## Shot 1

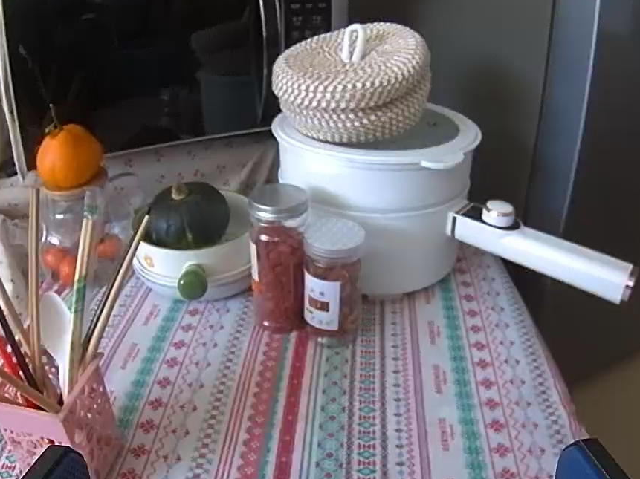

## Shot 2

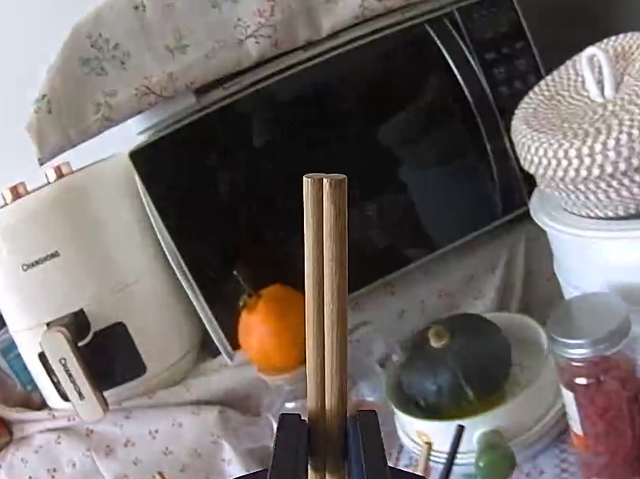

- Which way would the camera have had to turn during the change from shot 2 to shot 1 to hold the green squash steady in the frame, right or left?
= left
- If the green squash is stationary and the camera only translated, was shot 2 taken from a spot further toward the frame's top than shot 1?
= yes
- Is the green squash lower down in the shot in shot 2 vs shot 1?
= yes
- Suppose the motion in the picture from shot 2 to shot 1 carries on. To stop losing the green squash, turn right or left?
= left
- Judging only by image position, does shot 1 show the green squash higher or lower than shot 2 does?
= higher
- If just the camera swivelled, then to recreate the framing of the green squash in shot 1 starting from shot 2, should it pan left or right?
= right
